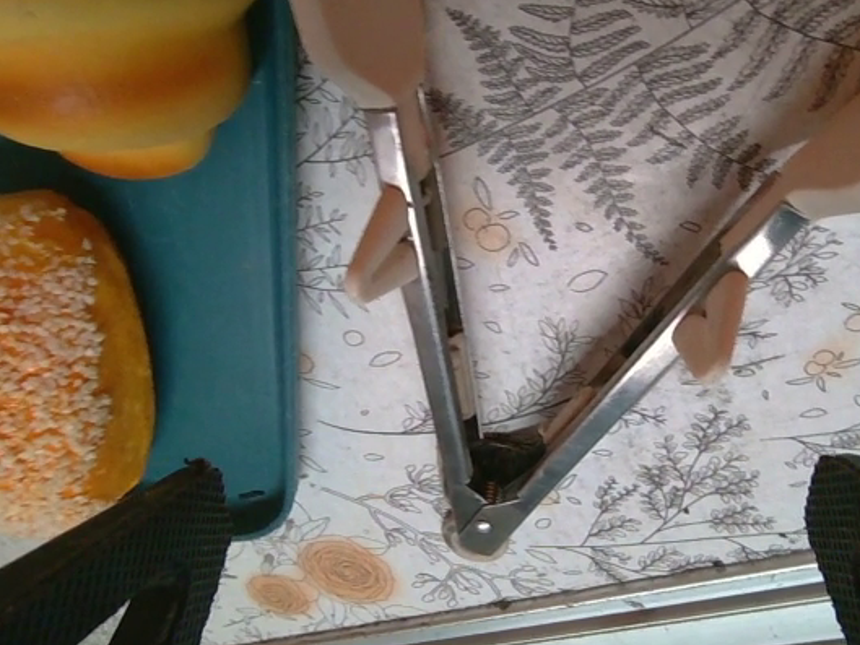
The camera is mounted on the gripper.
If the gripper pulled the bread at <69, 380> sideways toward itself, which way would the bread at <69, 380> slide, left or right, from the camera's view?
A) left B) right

B

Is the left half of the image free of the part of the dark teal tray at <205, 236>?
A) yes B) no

B

